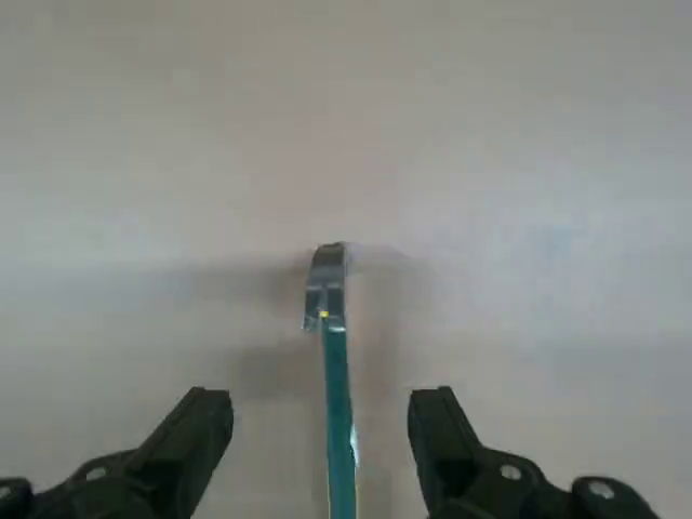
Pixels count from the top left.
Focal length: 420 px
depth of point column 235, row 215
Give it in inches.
That's 13.2 in.
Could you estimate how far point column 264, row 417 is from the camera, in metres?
Somewhere near 0.332 m.
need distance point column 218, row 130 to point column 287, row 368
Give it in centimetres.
About 19.9 cm.
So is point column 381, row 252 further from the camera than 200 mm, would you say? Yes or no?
Yes
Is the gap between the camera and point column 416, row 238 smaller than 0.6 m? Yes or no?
Yes
